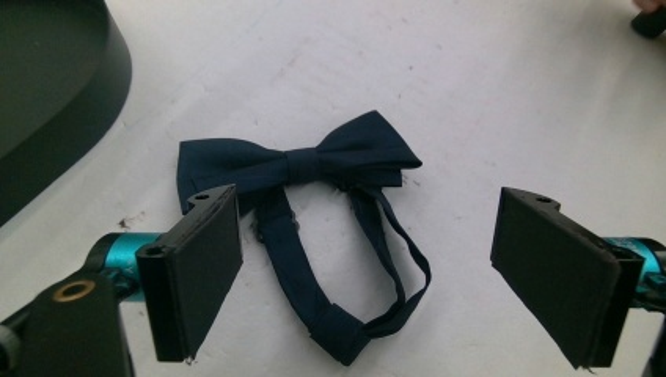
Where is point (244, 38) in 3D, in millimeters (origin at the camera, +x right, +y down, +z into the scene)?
(-58, -98, 222)

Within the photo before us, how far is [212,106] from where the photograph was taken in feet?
0.651

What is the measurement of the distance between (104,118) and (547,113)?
0.272 m

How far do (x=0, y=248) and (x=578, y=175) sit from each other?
1.030 feet

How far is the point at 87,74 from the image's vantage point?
7.64 inches

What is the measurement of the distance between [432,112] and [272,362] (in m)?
0.169

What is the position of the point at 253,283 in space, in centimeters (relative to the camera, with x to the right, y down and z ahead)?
(-3.8, 4.5, 16.2)

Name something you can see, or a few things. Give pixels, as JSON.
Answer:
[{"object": "bow tie", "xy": [314, 167]}]

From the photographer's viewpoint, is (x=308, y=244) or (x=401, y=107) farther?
(x=401, y=107)

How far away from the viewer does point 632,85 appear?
254 mm

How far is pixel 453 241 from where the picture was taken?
0.185m

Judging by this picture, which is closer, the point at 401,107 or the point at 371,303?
the point at 371,303

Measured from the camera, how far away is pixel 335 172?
0.570 ft

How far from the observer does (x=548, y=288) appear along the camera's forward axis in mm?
78

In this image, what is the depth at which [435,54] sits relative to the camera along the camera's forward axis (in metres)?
0.240

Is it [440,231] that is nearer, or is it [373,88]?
[440,231]

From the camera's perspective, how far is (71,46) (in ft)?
0.657

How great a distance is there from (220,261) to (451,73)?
20.8cm
